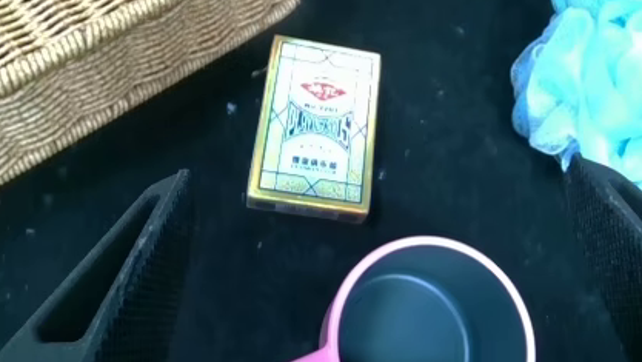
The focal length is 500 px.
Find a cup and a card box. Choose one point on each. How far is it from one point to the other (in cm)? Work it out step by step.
Cup: pixel (430, 345), depth ≈ 24.9 cm
Card box: pixel (316, 125), depth ≈ 25.8 cm
Offset across the image ≈ 12.5 cm
Depth offset = 25.8 − 24.9 = 0.9 cm
Total distance = √(offset across the image² + depth offset²) = √(12.5² + 0.9²) = 12.5 cm
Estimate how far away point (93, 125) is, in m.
0.251
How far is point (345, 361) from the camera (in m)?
0.239
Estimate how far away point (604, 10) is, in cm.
24.3
